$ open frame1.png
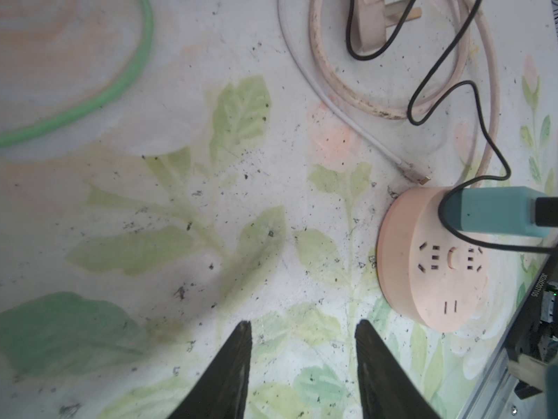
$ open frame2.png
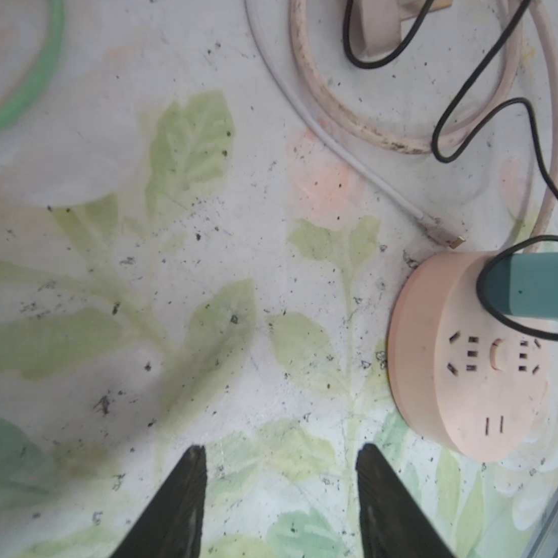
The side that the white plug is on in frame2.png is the right.
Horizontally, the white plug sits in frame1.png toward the right.
